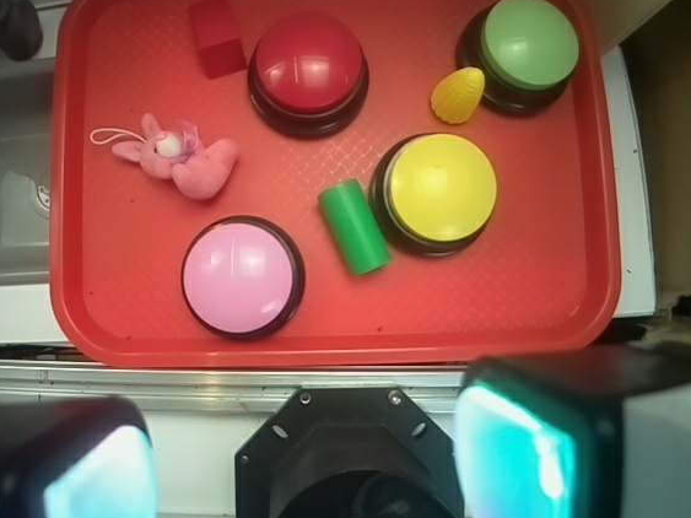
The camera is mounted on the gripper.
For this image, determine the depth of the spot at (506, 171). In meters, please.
It's 0.307 m away.
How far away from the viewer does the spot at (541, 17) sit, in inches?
11.1 in.
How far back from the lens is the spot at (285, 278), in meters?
Somewhere near 0.257 m.
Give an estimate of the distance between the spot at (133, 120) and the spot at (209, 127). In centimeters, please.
About 5.7 cm, straight-line.
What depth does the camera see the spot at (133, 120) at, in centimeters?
Somewhere near 28.2 cm.
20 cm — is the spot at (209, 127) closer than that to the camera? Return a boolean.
False
